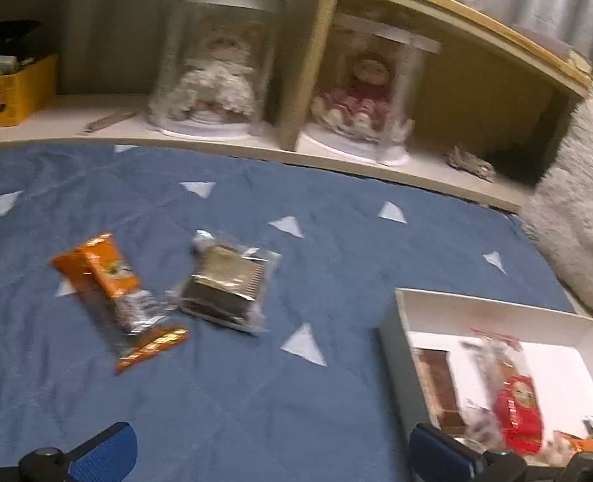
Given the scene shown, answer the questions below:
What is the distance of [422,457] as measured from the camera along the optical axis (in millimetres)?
118

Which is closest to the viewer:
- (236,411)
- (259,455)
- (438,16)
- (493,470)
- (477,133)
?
(493,470)

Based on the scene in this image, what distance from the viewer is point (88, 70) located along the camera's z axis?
27.71 inches

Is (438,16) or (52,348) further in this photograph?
(438,16)

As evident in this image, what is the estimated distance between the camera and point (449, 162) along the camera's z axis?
0.751 meters

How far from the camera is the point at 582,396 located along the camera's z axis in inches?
15.03

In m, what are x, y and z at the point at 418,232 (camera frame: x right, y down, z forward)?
(0.159, -0.015, 0.527)

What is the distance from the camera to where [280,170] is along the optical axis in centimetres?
54.4

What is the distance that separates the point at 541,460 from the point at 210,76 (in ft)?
1.941

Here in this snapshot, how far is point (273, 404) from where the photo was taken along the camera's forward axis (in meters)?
0.288

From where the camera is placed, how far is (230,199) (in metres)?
0.461

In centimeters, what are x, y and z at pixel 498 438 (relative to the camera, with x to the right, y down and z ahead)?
(16.7, 15.0, 27.8)

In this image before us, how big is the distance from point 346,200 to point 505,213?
13.83 inches

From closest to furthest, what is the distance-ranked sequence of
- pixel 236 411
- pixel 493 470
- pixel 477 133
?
pixel 493 470 < pixel 236 411 < pixel 477 133

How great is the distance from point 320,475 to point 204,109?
0.496 meters

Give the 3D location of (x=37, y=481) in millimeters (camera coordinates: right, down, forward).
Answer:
(-57, 49, 65)

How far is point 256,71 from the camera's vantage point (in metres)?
0.569

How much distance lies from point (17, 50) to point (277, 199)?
0.541 m

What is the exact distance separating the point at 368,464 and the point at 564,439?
206 mm

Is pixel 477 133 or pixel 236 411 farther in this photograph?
pixel 477 133

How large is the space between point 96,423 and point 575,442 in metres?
0.413

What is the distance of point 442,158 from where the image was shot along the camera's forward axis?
769mm

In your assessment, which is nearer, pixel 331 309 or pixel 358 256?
pixel 331 309
